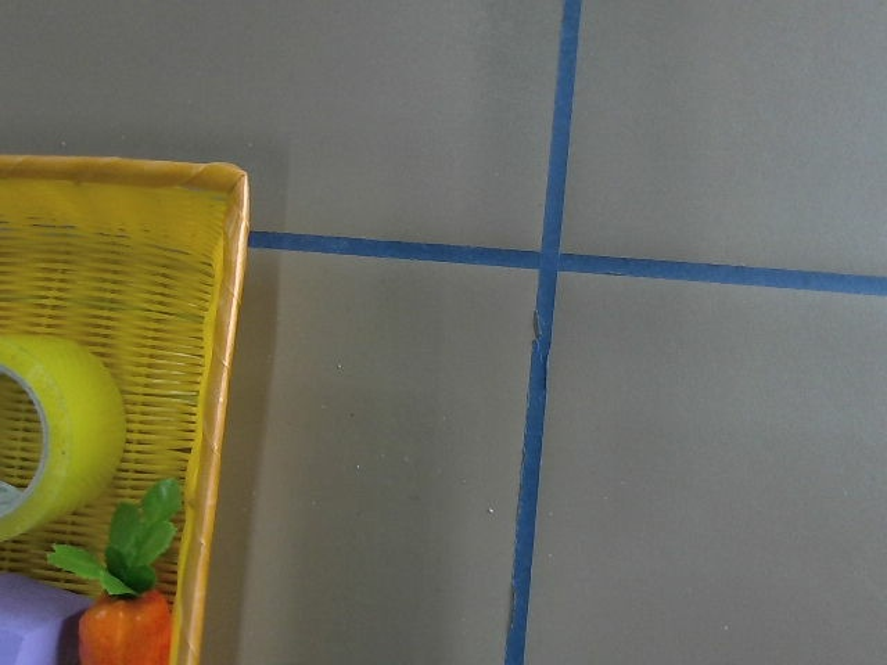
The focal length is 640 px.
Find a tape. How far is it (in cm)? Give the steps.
Position in the image: (72, 394)
Edge pixels: (63, 340), (63, 514)
Size in the image = 514 - 340 = 174 px
Real size ≈ 9.5 cm
Depth = focal length * real size / size in the image = 640 * 9.5 / 174 = 34.9 cm
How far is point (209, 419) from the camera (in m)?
0.305
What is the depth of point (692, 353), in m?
0.353
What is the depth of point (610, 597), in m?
0.348
